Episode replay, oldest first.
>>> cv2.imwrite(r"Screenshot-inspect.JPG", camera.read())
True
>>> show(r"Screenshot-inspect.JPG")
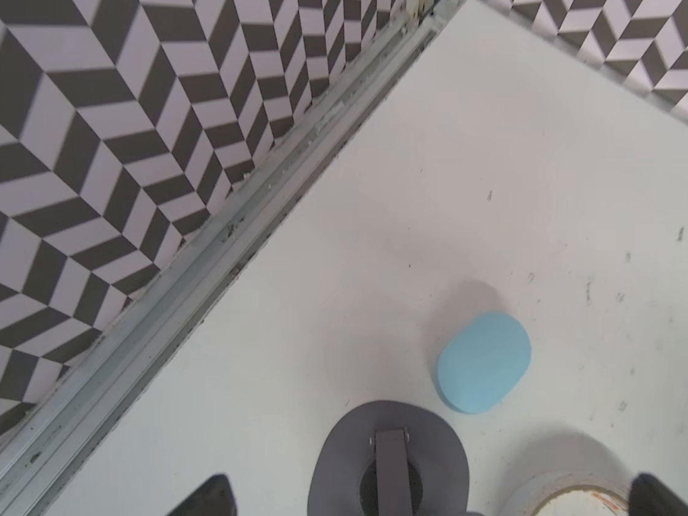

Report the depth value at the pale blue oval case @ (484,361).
Approximately 21.9 centimetres.

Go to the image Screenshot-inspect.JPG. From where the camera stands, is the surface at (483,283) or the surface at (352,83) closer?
The surface at (483,283).

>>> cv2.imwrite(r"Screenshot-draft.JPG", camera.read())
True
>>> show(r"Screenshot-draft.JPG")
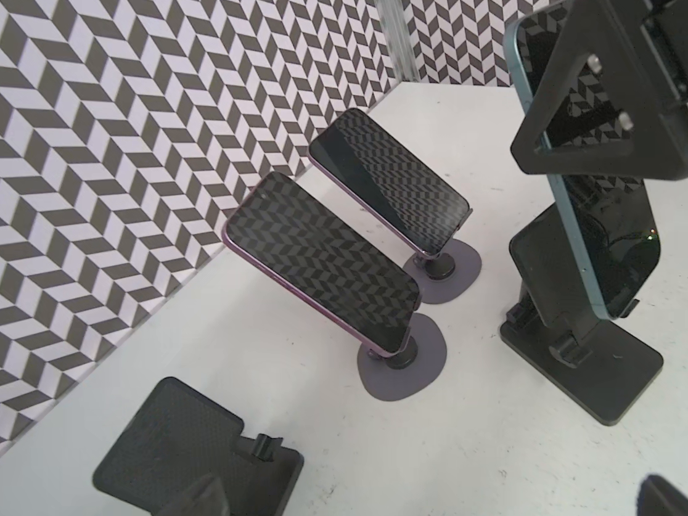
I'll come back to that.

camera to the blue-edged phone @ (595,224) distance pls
Approximately 17.9 centimetres.

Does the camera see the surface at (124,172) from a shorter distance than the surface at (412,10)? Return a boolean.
True

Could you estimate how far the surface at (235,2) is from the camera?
Approximately 57.3 centimetres.

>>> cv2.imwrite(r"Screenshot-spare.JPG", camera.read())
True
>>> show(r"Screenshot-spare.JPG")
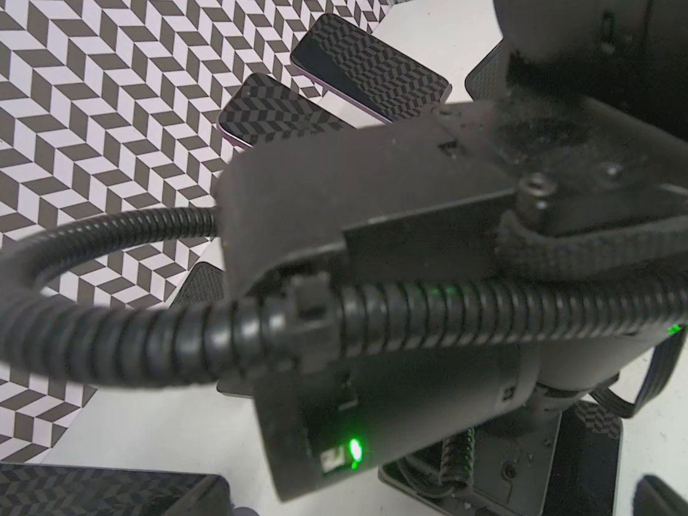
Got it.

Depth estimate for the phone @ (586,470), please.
Approximately 21.4 centimetres.

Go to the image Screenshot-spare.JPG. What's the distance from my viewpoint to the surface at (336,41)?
Approximately 41.4 centimetres.

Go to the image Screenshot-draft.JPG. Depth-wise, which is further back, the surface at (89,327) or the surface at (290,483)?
The surface at (89,327).

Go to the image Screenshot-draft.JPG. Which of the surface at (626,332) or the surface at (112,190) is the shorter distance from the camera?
The surface at (626,332).

